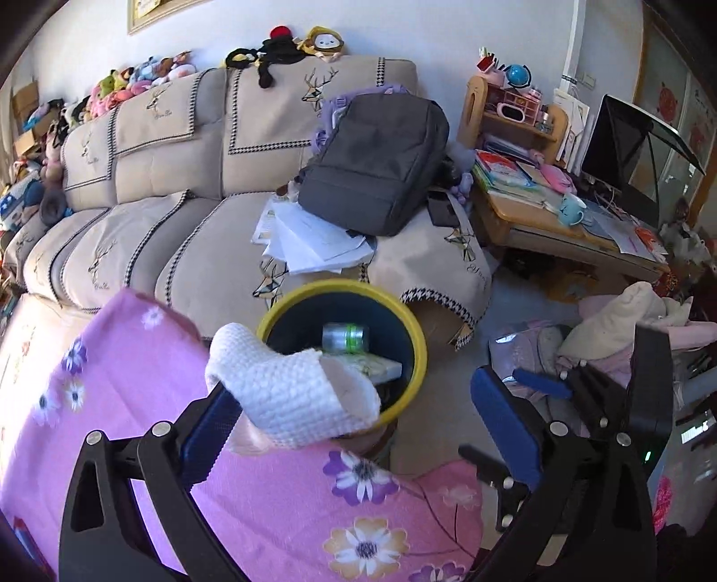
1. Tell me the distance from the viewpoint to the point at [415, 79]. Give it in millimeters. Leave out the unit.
827
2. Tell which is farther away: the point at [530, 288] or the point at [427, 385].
point at [530, 288]
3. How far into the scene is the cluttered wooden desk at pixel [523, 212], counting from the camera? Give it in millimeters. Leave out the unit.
687
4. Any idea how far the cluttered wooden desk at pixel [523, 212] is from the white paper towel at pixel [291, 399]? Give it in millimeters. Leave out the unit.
835
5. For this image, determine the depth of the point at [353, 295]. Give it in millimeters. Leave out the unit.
436
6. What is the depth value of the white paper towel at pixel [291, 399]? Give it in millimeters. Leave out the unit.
102
